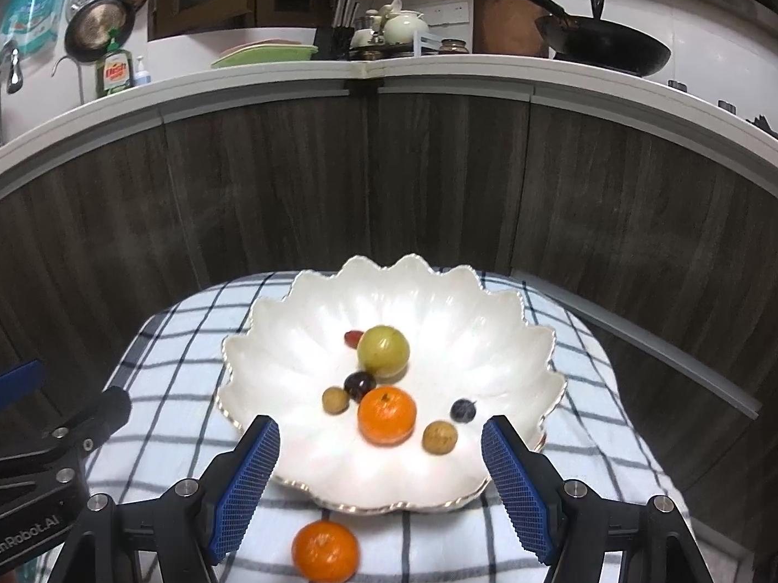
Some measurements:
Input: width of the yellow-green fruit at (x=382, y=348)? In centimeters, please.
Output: It's about 4.6 cm across.
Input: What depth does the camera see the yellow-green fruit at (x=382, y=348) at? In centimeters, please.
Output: Close to 29.3 cm.
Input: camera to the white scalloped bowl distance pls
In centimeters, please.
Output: Roughly 33.4 cm.
